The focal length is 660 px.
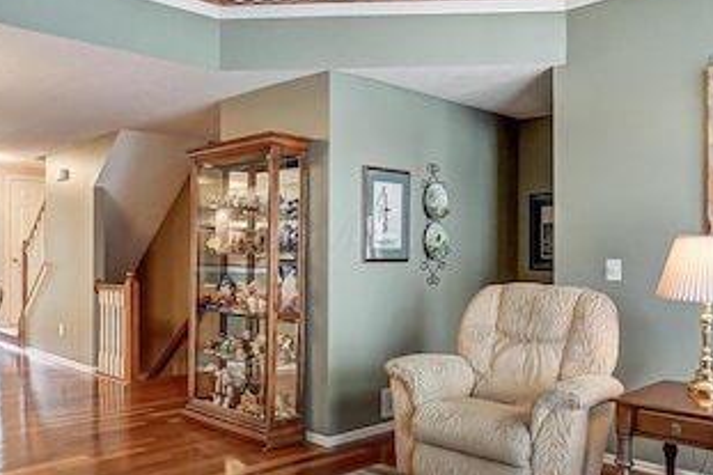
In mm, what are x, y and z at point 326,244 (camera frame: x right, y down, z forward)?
(-211, 43, 4214)

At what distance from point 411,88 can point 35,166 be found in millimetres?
5823

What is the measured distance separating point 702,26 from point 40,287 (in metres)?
6.69

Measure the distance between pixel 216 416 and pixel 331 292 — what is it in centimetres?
123

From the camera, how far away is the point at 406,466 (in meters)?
3.48

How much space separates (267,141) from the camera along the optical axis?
410 centimetres

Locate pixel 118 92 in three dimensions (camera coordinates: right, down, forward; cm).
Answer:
(-171, -103, 449)

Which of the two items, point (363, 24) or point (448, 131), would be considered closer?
point (363, 24)

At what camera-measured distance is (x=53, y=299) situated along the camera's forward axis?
6980mm

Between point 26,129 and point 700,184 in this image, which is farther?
point 26,129

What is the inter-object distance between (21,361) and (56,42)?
4637 mm

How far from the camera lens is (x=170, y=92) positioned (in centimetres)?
457

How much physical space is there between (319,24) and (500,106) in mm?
1806

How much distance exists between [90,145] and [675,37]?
5078 millimetres

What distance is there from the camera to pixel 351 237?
14.2 feet

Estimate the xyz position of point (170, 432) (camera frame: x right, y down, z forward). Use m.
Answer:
(-1.28, 1.33, 4.37)

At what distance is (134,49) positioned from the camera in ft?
11.9

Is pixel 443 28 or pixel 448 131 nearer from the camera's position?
pixel 443 28

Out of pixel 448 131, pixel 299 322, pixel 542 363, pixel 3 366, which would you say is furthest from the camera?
pixel 3 366

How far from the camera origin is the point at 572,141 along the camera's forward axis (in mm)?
4227

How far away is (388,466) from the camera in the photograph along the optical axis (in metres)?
3.83

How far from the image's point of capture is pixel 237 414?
14.2 ft

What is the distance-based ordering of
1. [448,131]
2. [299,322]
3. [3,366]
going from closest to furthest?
[299,322]
[448,131]
[3,366]
